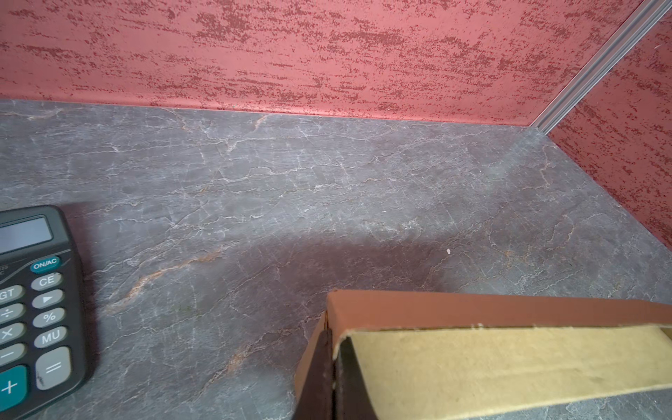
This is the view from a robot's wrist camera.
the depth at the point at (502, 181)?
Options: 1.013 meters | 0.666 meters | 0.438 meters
0.438 meters
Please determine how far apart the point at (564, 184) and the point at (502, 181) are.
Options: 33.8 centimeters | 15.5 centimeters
15.5 centimeters
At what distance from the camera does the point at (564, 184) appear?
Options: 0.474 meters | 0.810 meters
0.474 meters
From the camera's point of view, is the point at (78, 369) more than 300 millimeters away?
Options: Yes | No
No
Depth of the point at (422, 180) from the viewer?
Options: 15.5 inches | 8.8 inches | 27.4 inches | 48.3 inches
15.5 inches
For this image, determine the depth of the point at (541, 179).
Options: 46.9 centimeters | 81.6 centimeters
46.9 centimeters
